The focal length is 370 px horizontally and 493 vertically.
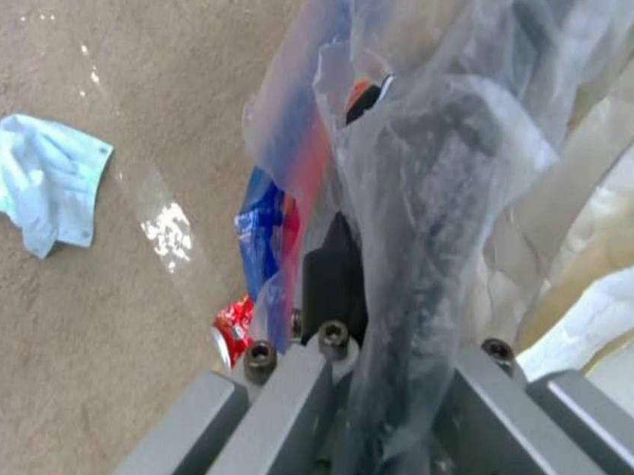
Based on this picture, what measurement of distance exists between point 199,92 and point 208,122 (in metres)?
0.028

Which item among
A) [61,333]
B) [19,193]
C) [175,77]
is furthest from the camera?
[175,77]

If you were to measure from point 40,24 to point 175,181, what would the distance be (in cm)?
18.8

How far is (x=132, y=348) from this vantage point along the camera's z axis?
38.6cm

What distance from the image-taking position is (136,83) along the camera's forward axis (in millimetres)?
406

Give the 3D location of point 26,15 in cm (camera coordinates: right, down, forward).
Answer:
(-31.0, -17.8, 38.9)

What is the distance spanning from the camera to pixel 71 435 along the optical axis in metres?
0.369

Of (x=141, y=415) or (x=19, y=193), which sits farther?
(x=141, y=415)

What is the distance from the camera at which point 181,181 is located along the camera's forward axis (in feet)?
1.337

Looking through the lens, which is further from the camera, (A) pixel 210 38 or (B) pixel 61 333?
(A) pixel 210 38

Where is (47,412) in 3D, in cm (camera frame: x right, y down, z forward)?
(-27.4, 13.3, 36.6)

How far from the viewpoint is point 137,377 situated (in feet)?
1.263

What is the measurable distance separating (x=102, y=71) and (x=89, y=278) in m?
0.170

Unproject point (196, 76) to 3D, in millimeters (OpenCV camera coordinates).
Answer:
(-137, -138, 419)

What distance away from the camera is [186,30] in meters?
0.421

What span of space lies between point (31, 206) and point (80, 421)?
16.9cm

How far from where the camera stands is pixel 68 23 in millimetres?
396

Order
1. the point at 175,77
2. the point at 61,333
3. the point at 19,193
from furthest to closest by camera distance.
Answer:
the point at 175,77 > the point at 61,333 > the point at 19,193

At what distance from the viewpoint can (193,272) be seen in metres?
0.403

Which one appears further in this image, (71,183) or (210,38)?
(210,38)

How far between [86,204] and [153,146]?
0.268 ft

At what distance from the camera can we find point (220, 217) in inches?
16.29

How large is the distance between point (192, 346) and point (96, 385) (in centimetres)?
10.0
